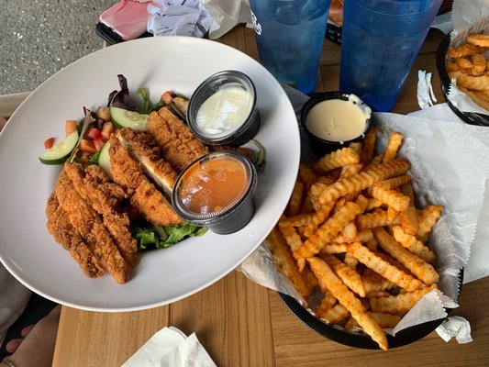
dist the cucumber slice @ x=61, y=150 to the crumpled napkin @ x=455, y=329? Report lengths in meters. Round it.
0.40 m
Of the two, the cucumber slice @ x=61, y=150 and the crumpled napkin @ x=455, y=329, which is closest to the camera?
The crumpled napkin
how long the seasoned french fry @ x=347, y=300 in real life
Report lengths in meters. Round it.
0.09 m
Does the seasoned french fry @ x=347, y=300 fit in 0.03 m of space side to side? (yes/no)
Yes
